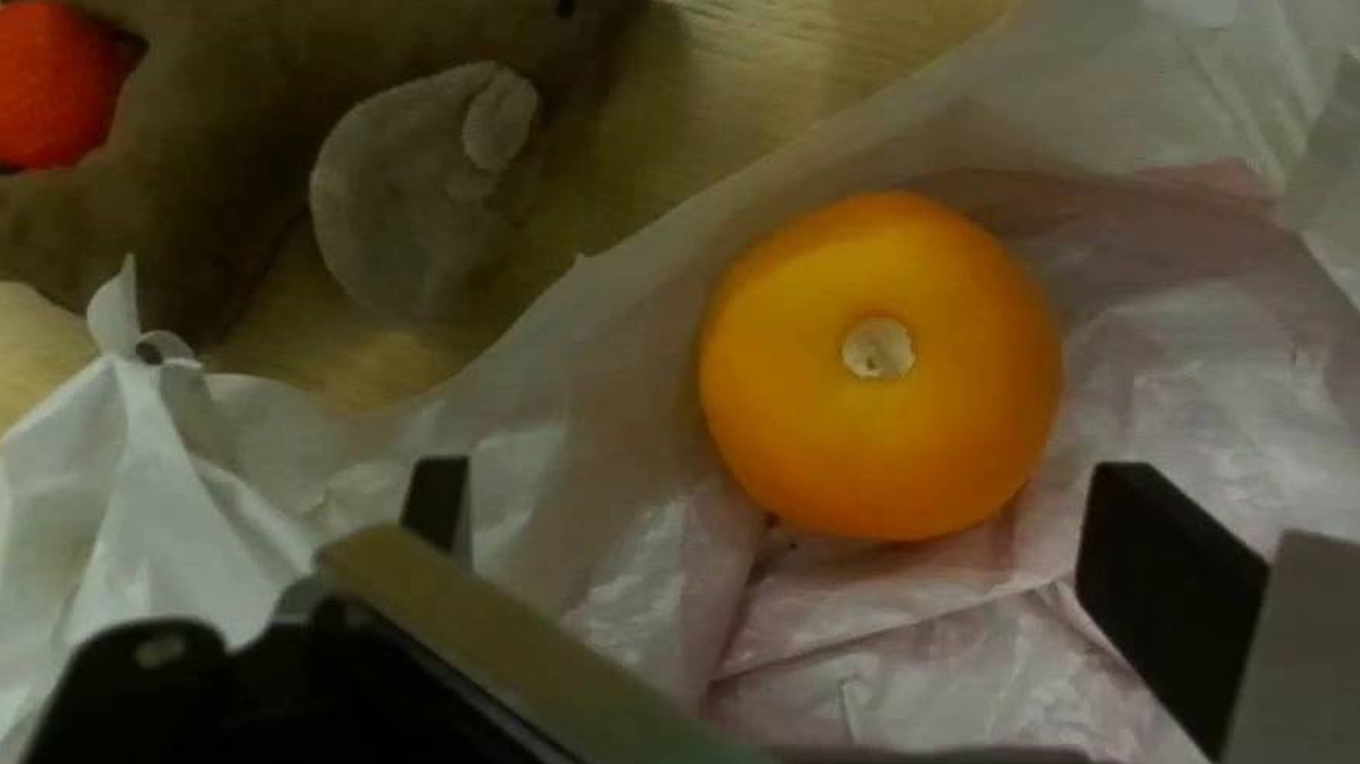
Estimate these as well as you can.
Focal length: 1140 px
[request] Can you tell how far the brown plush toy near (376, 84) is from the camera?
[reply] 26.5 cm
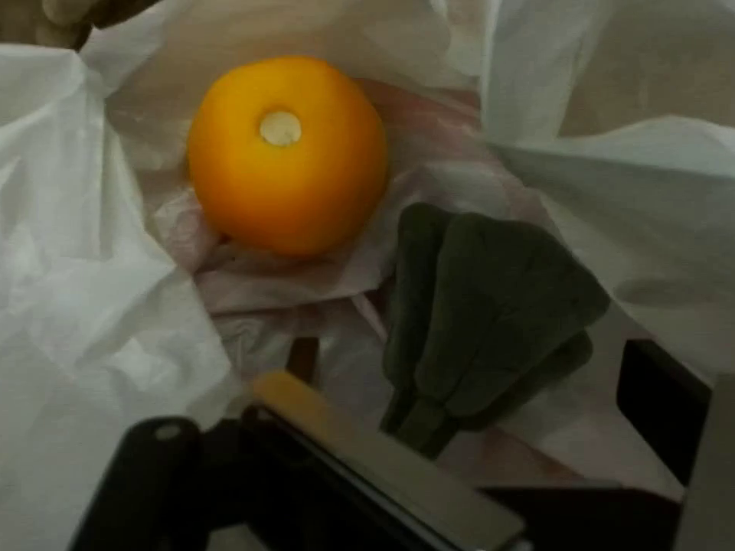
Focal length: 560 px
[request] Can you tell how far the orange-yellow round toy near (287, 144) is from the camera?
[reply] 19.5 cm
